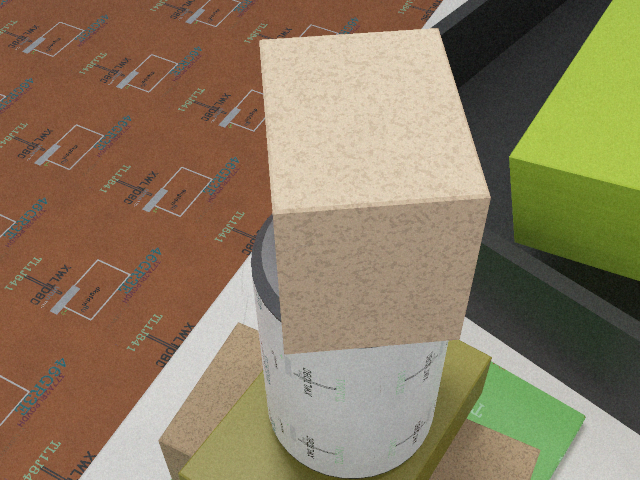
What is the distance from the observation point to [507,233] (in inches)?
22.54

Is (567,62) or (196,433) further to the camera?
(567,62)

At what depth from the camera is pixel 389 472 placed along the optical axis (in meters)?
0.350

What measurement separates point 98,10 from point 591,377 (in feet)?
5.786

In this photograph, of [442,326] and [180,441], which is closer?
[442,326]

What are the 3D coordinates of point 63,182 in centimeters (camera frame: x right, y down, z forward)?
(-50.1, -11.2, 160.6)

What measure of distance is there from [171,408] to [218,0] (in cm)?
165.8

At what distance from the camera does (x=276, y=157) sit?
0.220 metres

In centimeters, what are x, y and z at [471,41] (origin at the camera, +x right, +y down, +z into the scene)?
(11.9, -15.5, 64.4)

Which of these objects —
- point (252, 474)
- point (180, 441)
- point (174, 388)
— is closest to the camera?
point (252, 474)

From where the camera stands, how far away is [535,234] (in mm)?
503

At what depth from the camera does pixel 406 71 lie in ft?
0.794

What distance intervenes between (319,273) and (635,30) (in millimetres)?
375

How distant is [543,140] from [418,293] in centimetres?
25.9

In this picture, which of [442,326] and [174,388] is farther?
[174,388]

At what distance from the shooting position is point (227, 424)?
0.365 m

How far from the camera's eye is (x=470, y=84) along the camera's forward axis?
26.59 inches

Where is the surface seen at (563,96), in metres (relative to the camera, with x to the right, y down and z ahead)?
(0.145, -0.085, 0.488)

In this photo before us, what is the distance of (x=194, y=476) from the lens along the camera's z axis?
350 millimetres

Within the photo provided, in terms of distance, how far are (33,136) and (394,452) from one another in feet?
4.994

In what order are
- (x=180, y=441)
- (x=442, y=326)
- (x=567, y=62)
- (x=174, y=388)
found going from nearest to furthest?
(x=442, y=326)
(x=180, y=441)
(x=174, y=388)
(x=567, y=62)

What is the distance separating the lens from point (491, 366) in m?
0.496

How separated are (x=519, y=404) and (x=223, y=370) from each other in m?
0.177
